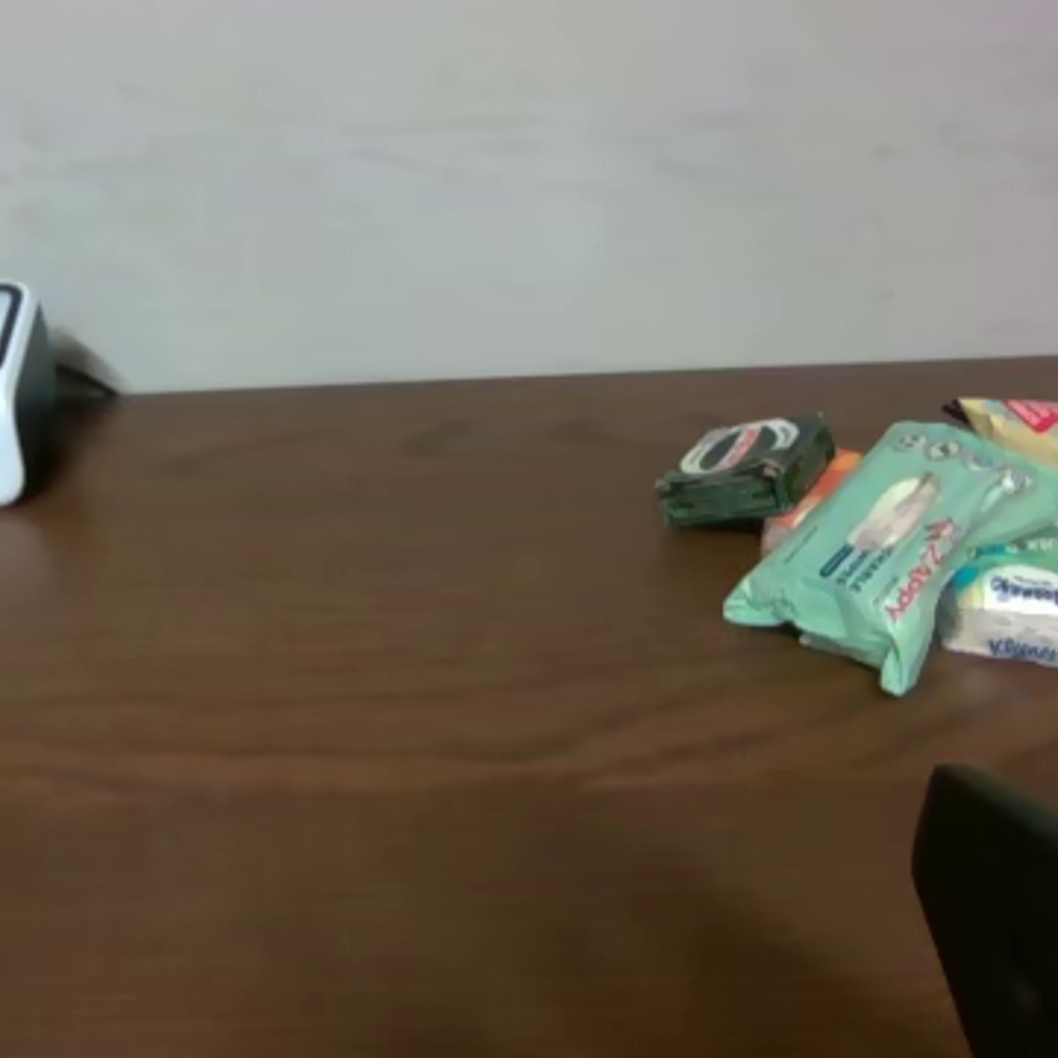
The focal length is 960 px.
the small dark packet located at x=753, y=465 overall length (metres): 0.08
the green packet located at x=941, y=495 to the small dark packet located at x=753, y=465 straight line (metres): 0.08
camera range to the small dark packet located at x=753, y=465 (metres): 0.42
